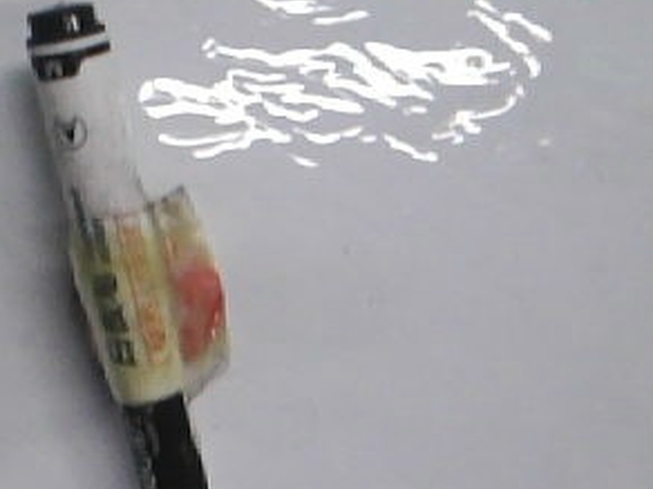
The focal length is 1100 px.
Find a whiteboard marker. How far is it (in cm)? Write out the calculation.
Location: (117, 251)
Opposite edges: (87, 318), (172, 301)
Span in the image = √((172 − 87)² + (318 − 301)²) = 87 px
True span ≈ 1.7 cm
Distance from the camera = focal length × true span ÷ span in the image = 1100 × 1.7 ÷ 87 = 21.5 cm
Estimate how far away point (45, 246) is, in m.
0.235
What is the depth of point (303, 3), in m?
0.227
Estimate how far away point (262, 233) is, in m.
0.240
